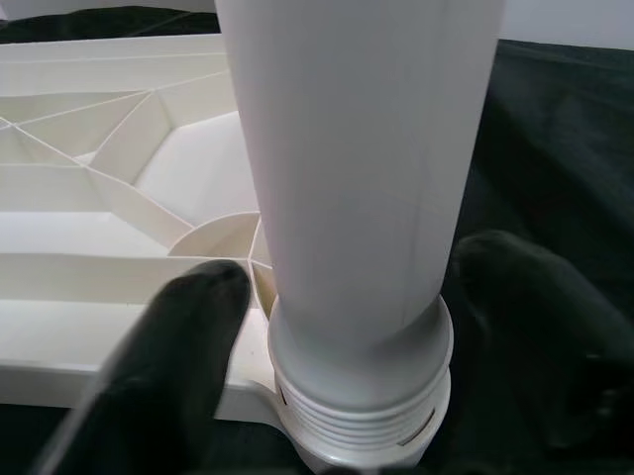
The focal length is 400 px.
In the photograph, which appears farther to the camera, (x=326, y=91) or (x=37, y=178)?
(x=37, y=178)

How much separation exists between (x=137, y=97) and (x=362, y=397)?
24.8 cm

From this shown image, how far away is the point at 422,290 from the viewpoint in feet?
0.26

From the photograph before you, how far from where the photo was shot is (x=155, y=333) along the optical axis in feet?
0.21

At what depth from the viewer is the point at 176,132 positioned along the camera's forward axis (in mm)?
278

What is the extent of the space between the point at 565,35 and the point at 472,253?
35.5cm

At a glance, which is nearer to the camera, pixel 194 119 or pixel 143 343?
pixel 143 343

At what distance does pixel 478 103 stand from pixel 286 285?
0.05m

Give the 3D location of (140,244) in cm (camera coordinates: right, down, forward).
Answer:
(-8.4, 0.6, 18.9)

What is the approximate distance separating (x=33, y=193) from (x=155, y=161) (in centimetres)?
6.7

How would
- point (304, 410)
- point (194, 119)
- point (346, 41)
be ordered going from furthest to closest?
point (194, 119), point (304, 410), point (346, 41)

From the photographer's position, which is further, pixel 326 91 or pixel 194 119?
pixel 194 119

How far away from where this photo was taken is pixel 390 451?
0.328 ft

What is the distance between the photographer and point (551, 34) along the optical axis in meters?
0.35

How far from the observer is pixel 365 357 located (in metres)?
0.09

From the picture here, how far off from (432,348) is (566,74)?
31.3 centimetres

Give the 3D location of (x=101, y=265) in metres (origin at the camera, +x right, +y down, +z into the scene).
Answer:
(-0.080, 0.012, 0.148)

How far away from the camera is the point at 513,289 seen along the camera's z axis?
7.7 cm

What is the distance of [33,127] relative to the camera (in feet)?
0.77

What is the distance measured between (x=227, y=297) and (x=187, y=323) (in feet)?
0.05

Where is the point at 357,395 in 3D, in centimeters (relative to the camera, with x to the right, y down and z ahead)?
(0.9, 3.6, 8.9)

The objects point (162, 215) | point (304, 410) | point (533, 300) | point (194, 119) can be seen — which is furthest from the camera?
point (194, 119)

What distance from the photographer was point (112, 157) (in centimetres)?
22.3
